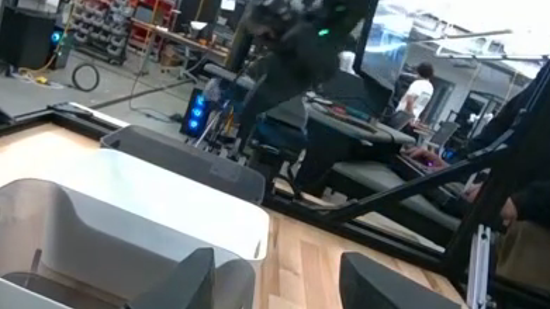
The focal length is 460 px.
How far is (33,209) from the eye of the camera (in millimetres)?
347

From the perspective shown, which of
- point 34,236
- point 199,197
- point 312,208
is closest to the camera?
point 34,236

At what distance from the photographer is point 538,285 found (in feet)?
2.577

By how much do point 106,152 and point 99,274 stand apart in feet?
0.512

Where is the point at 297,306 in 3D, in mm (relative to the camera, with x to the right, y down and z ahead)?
(18, 129, 379)

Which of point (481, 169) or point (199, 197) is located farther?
point (481, 169)

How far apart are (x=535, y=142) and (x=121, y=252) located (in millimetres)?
633

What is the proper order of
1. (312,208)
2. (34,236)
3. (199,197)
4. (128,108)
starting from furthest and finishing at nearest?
(128,108) > (312,208) > (199,197) > (34,236)

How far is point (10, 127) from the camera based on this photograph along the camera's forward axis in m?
0.612

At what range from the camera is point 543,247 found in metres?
0.796

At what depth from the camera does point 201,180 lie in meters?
0.574

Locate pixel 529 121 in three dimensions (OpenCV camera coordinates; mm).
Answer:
(374, -47, 708)

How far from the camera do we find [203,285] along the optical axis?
8.4 cm

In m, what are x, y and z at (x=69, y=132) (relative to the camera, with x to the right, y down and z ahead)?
(-0.319, -0.034, 0.685)

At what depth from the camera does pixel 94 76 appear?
3.667m

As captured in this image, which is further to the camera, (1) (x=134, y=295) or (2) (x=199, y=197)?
(2) (x=199, y=197)

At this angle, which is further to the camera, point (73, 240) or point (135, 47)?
point (135, 47)

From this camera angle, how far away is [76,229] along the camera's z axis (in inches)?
13.97

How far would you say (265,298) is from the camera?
14.65 inches

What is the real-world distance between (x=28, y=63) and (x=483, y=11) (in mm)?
3351

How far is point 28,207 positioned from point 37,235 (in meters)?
0.025

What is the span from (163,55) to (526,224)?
3.363 metres
